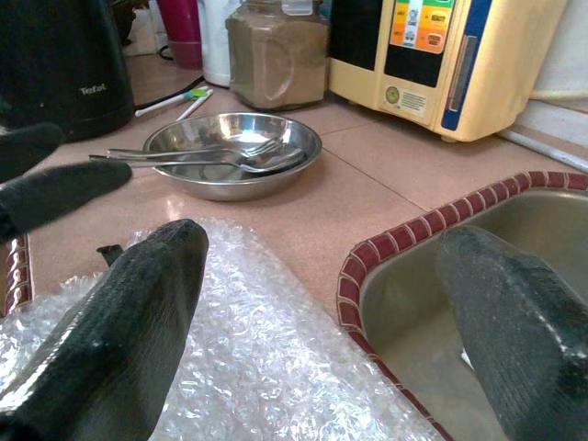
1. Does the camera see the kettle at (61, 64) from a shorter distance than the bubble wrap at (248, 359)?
no
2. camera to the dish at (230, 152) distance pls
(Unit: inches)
14.6 in
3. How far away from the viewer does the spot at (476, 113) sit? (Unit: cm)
36.4 cm
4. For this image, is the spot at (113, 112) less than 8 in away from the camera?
no
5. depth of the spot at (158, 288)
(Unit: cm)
6.9 cm
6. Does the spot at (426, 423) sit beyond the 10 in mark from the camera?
no
